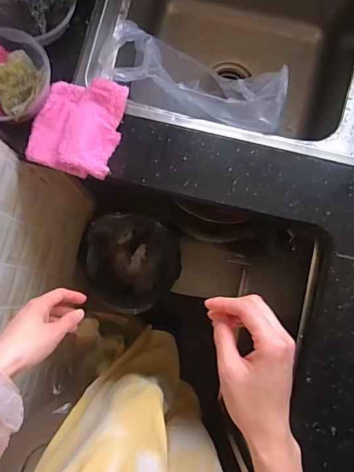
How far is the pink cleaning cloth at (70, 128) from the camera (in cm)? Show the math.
Opposite edges: (101, 78), (70, 174)
Real size ~ 15.3 cm
Size in pixels = sqrt((101 - 70)**2 + (174 - 78)**2) = 101 px
Focal length ~ 410 px
Depth = focal length * real size / size in pixels = 410 * 15.3 / 101 = 62.1 cm
